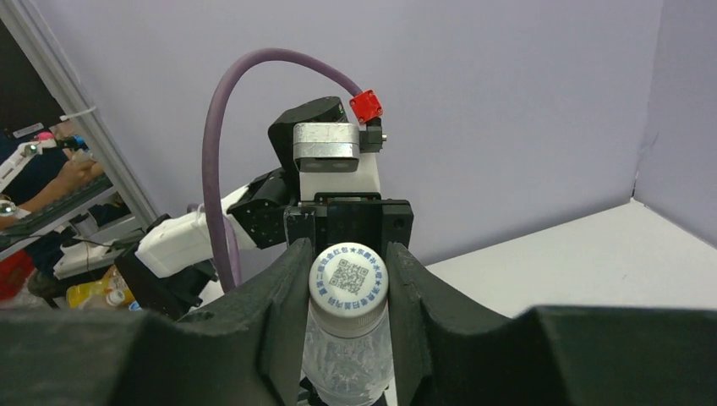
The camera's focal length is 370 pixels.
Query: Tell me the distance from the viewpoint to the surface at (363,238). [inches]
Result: around 10.7 in
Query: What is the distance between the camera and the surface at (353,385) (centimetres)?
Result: around 15.8 cm
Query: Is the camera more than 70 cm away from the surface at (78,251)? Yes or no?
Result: yes
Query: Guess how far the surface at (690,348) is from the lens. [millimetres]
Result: around 32 mm
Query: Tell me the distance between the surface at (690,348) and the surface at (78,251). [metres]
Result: around 1.407 m
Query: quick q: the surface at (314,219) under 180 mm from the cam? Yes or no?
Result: no
